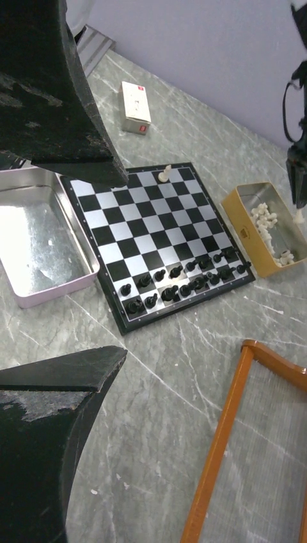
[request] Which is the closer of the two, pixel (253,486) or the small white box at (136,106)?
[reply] pixel (253,486)
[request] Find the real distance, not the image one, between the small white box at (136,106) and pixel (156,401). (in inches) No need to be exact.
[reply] 22 inches
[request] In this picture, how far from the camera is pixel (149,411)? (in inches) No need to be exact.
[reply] 15 inches
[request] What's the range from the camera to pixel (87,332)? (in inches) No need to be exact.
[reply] 16 inches
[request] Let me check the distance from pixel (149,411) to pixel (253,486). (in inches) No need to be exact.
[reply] 7 inches
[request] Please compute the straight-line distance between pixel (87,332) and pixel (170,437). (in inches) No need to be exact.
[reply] 7 inches
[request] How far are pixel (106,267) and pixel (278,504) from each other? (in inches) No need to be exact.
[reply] 17 inches
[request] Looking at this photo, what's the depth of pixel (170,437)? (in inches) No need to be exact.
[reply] 15 inches
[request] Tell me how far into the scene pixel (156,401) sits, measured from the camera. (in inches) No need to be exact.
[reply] 15 inches
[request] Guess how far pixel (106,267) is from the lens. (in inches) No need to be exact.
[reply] 17 inches
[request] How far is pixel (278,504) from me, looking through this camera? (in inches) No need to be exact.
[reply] 16 inches
